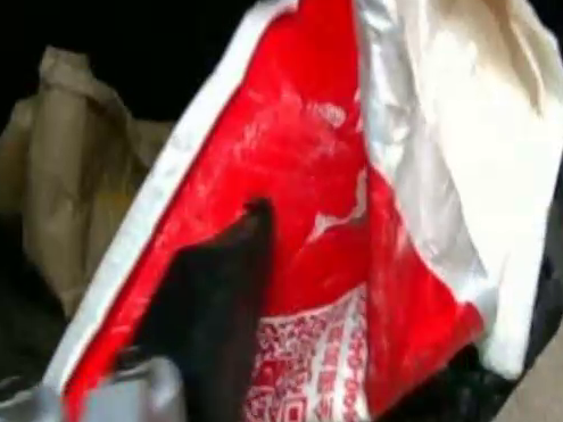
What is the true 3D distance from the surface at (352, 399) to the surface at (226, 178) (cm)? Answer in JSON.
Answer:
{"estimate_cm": 5.3}
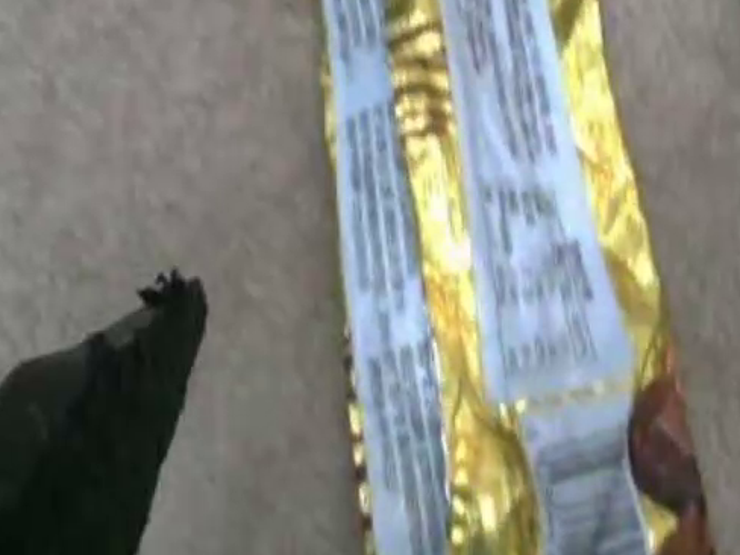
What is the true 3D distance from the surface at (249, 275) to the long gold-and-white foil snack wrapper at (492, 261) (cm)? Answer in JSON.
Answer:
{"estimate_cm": 5.3}
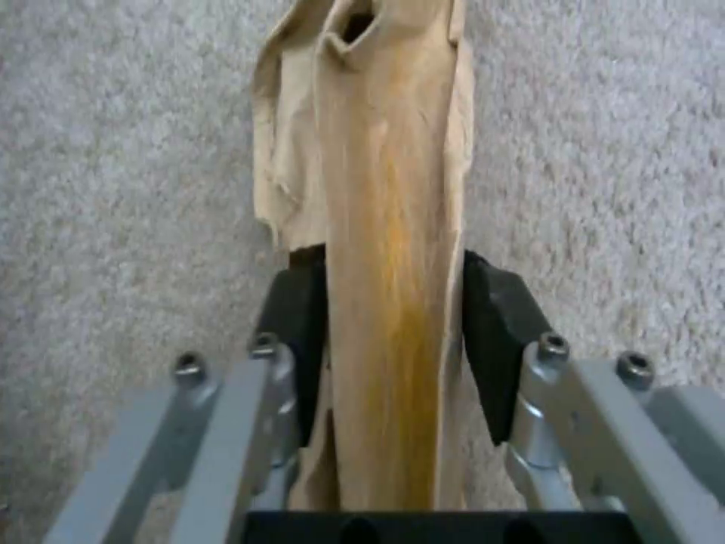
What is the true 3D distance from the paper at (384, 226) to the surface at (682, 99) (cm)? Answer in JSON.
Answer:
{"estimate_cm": 13.2}
